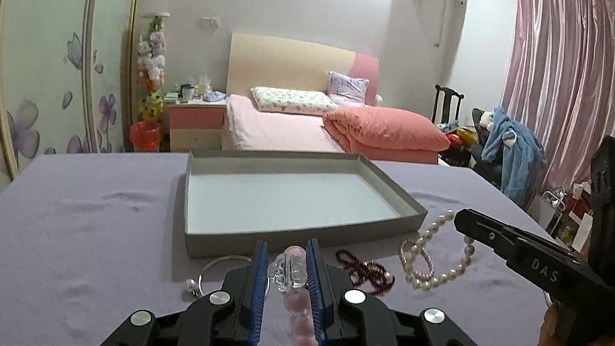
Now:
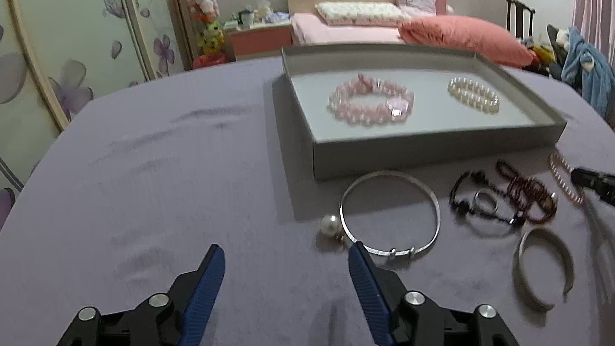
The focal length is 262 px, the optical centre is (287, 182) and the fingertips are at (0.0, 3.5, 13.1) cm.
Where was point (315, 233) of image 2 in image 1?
[182, 289]
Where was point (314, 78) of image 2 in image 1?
[209, 179]
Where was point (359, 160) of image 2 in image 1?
[220, 247]
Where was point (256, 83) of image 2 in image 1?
[167, 177]
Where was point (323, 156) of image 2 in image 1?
[193, 243]
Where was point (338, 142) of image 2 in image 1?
[204, 234]
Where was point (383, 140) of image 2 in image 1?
[238, 235]
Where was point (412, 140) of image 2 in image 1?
[265, 236]
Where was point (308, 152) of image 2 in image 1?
[183, 238]
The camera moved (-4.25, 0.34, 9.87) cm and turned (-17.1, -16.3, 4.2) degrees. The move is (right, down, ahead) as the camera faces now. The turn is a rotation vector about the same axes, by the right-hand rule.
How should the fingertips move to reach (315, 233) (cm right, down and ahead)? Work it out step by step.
In image 1: (182, 289)
Lens distortion: too large to triangulate
Depth by eye: about 15.4 cm
Right of the camera = (x - centre x) * depth / focal length = (315 - 287) * 15.4 / 262 = 1.6 cm
Down from the camera = (y - centre y) * depth / focal length = (233 - 182) * 15.4 / 262 = 3.0 cm
From the fingertips = (right, down, depth) - fingertips = (1.6, 3.0, 15.4) - (0.0, 3.5, 13.1) = (1.6, -0.5, 2.3) cm
Is that point where the fingertips would close? no
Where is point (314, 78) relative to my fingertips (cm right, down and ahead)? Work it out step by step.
In image 1: (209, 179)
Lens distortion: too large to triangulate
Depth by eye: about 29.9 cm
Right of the camera: about 3.3 cm
Down from the camera: about -12.6 cm
From the fingertips = (right, down, depth) - fingertips = (3.3, -12.6, 29.9) - (0.0, 3.5, 13.1) = (3.3, -16.1, 16.8) cm
Is that point where the fingertips would close? no
